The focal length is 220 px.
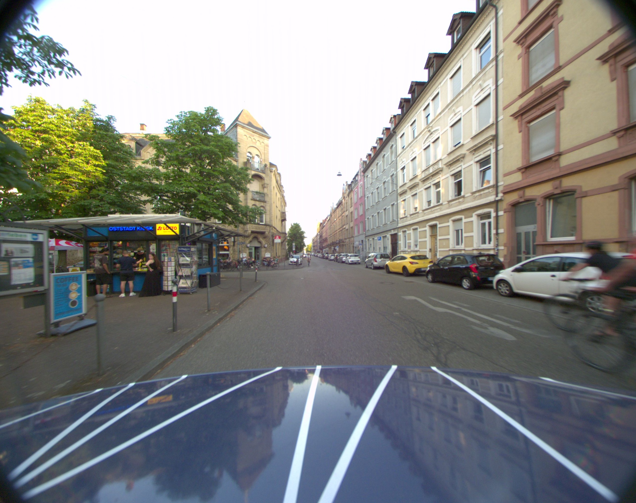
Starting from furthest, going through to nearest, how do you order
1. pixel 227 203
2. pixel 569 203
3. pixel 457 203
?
pixel 457 203, pixel 227 203, pixel 569 203

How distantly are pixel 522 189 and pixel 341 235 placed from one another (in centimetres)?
5480

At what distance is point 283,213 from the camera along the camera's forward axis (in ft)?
132

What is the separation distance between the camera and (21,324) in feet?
18.2

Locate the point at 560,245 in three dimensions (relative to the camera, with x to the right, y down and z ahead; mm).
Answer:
(10111, -348, 9350)

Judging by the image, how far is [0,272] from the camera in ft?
11.3

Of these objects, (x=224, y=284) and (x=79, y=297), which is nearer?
(x=79, y=297)

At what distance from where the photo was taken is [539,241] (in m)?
10.3

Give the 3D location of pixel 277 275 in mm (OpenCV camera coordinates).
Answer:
(-3174, 1676, 17125)

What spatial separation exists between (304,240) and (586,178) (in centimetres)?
6444

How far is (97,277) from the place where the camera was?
7.75 meters

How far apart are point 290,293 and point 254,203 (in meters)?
20.2

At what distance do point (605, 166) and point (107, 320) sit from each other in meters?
16.4

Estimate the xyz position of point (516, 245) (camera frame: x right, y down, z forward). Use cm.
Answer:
(1036, -44, 1173)

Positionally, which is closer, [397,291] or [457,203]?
[397,291]

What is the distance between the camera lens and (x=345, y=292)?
365 inches

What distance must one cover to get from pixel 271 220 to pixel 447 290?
24.4 metres

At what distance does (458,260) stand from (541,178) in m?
5.48

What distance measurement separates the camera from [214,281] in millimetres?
10272

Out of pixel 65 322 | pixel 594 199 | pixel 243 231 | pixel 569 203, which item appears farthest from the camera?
pixel 243 231

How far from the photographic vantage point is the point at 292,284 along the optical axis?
1221cm

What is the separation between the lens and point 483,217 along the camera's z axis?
555 inches

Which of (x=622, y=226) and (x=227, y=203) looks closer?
(x=622, y=226)
